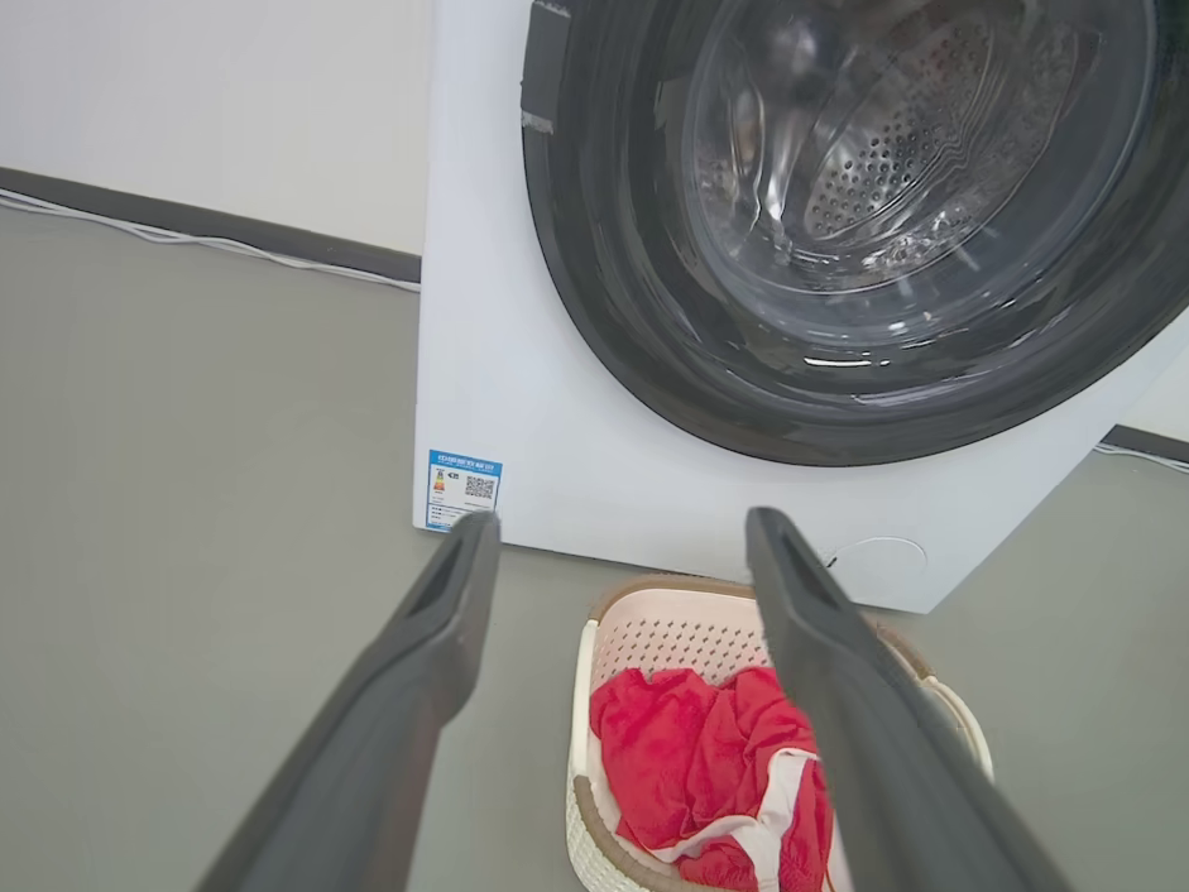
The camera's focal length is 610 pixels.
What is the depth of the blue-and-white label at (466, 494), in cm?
58.3
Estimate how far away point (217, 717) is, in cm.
47.8
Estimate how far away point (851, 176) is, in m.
0.436
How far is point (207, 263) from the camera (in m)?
0.945
